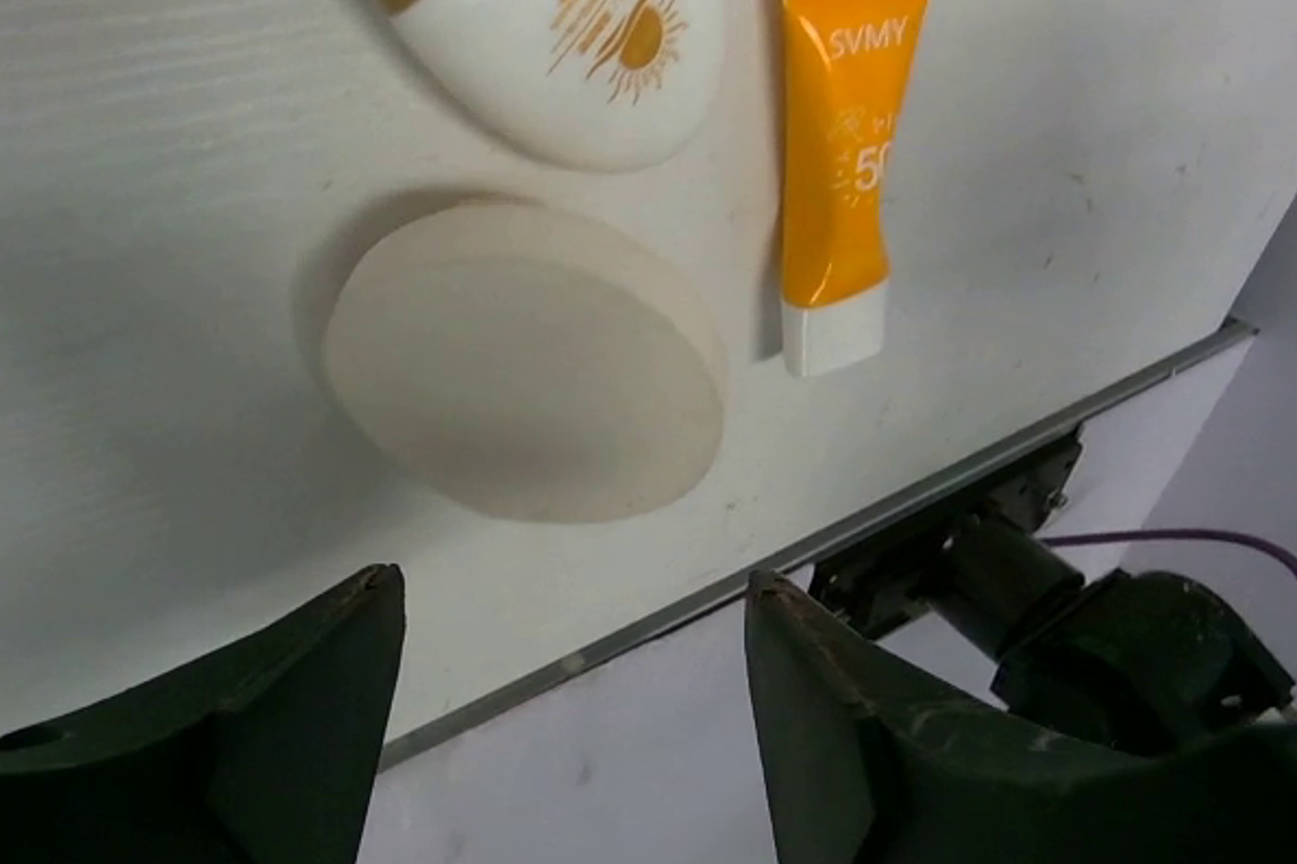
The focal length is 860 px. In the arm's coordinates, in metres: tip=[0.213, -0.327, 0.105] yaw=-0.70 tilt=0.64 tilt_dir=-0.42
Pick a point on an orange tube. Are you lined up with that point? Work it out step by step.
Orange tube: at (851, 14)
Spot straight below the gripper: (410, 410)
Gap right in the image ≈ 0.127 m
Gap up in the image ≈ 0.061 m
Image right, in the arm's axes = (cos(yaw), sin(yaw)) = (cos(-0.70), sin(-0.70)) = (0.765, -0.644)
Image up, in the arm's axes = (-sin(yaw), cos(yaw)) = (0.644, 0.765)
Move = gap right × image right + gap up × image up = 0.127 × (0.765, -0.644) + 0.061 × (0.644, 0.765) = (0.136, -0.035) m
Target = tip + move = (0.213, -0.327) + (0.136, -0.035) = (0.349, -0.362) m
Distance to move = √(0.136² + (-0.035)²) = 0.140 m
Lined up (within 0.02 m)? 0.140 ≥ 0.02, so no
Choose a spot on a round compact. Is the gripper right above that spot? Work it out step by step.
Round compact: at (527, 360)
Spot straight below the gripper: (410, 410)
Gap right in the image ≈ 0.019 m
Gap up in the image ≈ 0.016 m
Image right, in the arm's axes = (cos(yaw), sin(yaw)) = (cos(-0.70), sin(-0.70)) = (0.765, -0.644)
Image up, in the arm's axes = (-sin(yaw), cos(yaw)) = (0.644, 0.765)
Move = gap right × image right + gap up × image up = 0.019 × (0.765, -0.644) + 0.016 × (0.644, 0.765) = (0.025, 0.000) m
Target = tip + move = (0.213, -0.327) + (0.025, 0.000) = (0.238, -0.327) m
Distance to move = √(0.025² + 0.000²) = 0.025 m
Lined up (within 0.02 m)? 0.025 ≥ 0.02, so no
